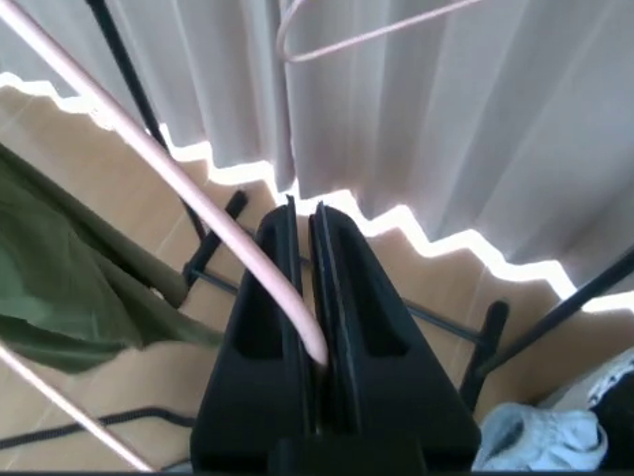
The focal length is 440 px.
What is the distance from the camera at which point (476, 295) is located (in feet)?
3.606

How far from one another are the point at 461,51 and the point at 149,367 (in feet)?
3.067

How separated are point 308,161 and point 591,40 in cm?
60.8

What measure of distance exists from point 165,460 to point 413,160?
0.866 meters

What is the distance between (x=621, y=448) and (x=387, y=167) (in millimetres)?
716

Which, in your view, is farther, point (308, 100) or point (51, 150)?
point (51, 150)

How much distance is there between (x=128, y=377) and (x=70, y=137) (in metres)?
0.799

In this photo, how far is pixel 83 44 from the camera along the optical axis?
3.194 ft

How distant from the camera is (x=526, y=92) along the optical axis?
74.5 centimetres

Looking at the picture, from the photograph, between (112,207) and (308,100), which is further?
(112,207)

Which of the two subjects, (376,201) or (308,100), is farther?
(376,201)

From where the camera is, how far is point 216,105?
3.283 feet

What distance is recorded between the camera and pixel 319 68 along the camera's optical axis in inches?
32.88

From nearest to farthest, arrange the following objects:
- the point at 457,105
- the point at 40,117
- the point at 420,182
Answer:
the point at 457,105, the point at 420,182, the point at 40,117

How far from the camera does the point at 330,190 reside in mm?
1204

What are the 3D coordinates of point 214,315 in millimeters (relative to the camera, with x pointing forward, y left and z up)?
(1090, 257, -195)

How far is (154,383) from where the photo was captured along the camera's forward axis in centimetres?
101.7

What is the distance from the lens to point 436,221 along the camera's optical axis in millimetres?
1123

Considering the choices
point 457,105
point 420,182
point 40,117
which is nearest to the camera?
point 457,105

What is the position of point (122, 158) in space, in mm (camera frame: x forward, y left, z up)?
(1294, 594, 241)

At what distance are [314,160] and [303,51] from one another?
0.322m

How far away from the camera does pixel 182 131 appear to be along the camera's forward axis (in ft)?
3.962

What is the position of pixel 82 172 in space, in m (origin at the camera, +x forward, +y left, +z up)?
(1.279, 0.713, 0.200)
